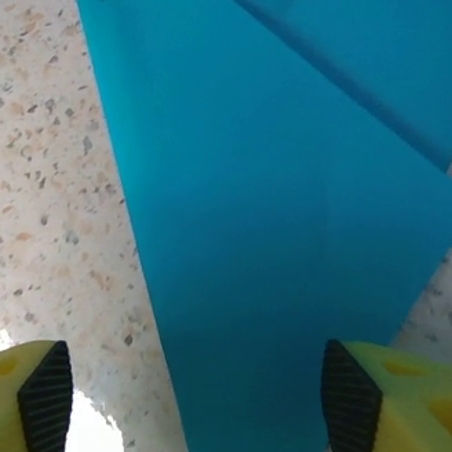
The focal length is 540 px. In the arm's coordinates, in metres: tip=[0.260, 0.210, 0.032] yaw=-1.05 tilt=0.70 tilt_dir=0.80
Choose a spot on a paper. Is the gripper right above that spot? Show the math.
Paper: pixel (292, 225)
Where the gripper would land: (222, 351)
Gap right in the image ≈ 0.016 m
Gap up in the image ≈ 0.026 m
Image right, in the arm's axes = (cos(yaw), sin(yaw)) = (cos(-1.05), sin(-1.05)) = (0.498, -0.867)
Image up, in the arm's axes = (-sin(yaw), cos(yaw)) = (0.867, 0.498)
Move = gap right * image right + gap up * image up = 0.016 * (0.498, -0.867) + 0.026 * (0.867, 0.498) = (0.031, -0.001) m
Target = tip + move = (0.260, 0.210) + (0.031, -0.001) = (0.291, 0.209) m
Distance to move = sqrt(0.031^2 + (-0.001)^2) = 0.031 m
Lined up (within 0.02 m)? 0.031 >= 0.02, so no
